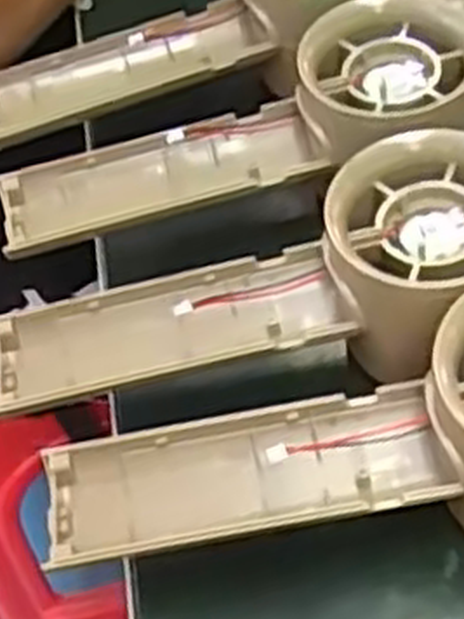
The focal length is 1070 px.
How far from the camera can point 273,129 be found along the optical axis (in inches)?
13.86

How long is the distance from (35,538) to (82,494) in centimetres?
61.9

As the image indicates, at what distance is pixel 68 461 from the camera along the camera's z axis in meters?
0.283

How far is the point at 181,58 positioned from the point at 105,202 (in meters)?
0.065

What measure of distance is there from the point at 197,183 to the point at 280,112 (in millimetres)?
36

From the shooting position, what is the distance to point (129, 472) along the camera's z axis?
28.5cm

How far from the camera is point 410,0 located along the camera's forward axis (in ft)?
1.110

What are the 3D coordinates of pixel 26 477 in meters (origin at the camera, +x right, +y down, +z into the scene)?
(-0.159, 0.130, 0.846)

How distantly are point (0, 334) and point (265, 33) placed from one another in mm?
142

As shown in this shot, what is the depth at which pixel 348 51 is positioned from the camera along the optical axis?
342 mm

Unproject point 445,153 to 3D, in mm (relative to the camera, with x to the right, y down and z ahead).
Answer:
(60, -44, 299)

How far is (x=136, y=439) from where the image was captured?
0.284 meters

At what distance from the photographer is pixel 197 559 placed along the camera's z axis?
0.309 meters

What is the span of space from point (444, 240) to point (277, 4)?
12.5cm

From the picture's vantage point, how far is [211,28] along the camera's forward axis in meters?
0.388

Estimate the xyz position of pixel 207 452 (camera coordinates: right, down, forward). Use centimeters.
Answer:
(-0.6, 3.8, 28.4)
